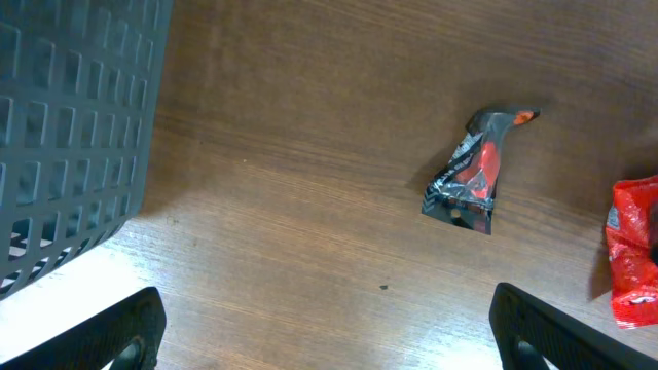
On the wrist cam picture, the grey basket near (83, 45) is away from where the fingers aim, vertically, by 5.9 centimetres up.
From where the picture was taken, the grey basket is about 22.5 centimetres away.
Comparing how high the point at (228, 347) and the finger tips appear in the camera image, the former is lower.
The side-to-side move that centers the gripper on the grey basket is 16.7 centimetres left.
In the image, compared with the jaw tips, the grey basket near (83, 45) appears higher.
